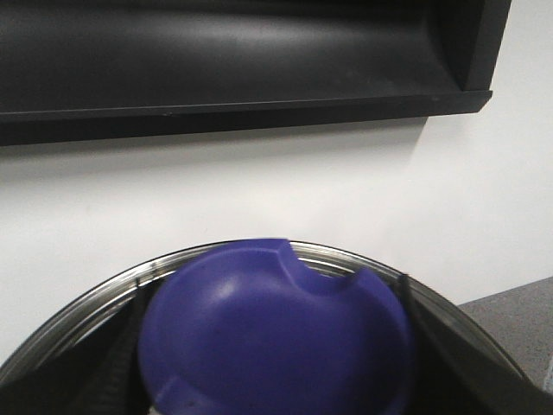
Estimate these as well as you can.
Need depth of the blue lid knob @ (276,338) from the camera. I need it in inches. 3.5 in
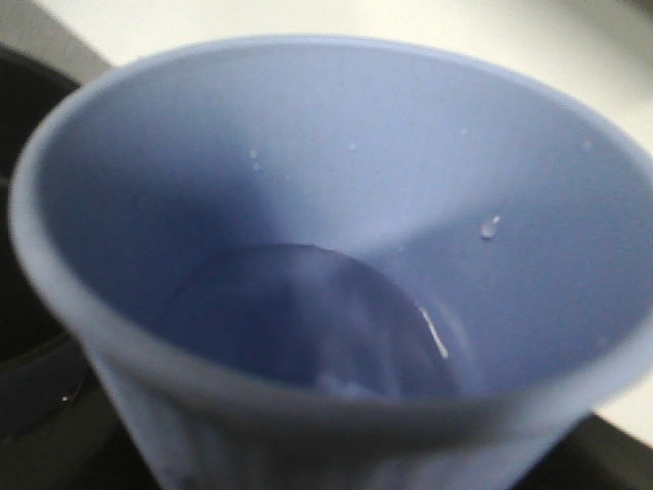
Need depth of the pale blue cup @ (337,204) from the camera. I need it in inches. 4.4 in
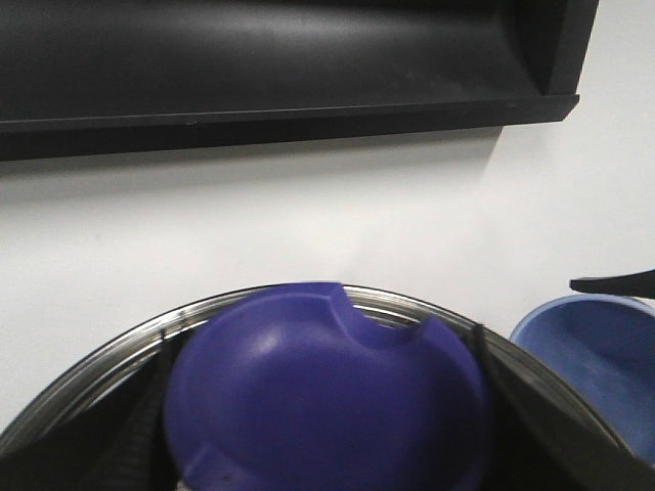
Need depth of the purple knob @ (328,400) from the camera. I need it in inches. 3.6 in
